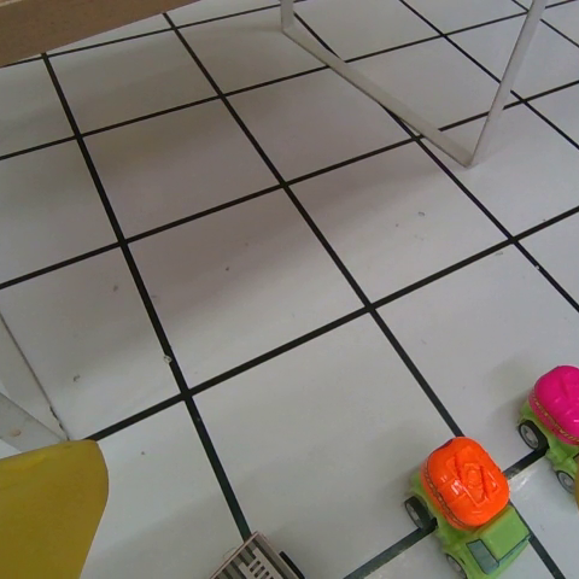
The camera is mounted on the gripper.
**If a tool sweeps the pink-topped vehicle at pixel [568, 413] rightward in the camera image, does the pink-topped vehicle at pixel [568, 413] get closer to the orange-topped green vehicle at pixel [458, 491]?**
no

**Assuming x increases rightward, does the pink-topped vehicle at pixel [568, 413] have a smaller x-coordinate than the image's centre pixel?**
no

